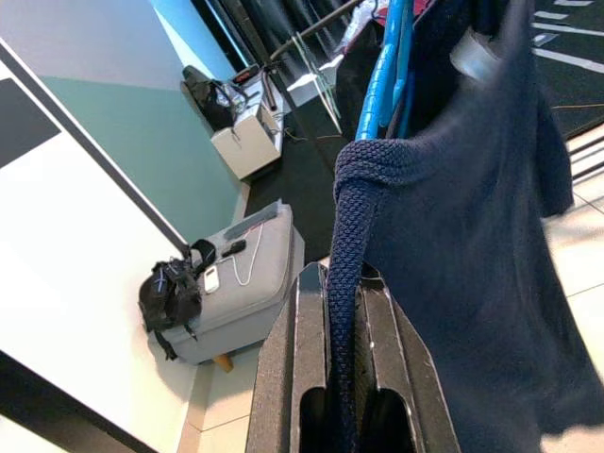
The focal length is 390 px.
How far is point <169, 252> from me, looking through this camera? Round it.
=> 146 cm
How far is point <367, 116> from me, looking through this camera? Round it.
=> 11 cm
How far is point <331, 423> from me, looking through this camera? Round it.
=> 7 cm
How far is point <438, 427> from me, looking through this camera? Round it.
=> 6 cm
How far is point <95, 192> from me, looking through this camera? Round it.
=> 128 cm
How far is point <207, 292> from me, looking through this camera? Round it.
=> 115 cm
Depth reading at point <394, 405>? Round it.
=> 6 cm
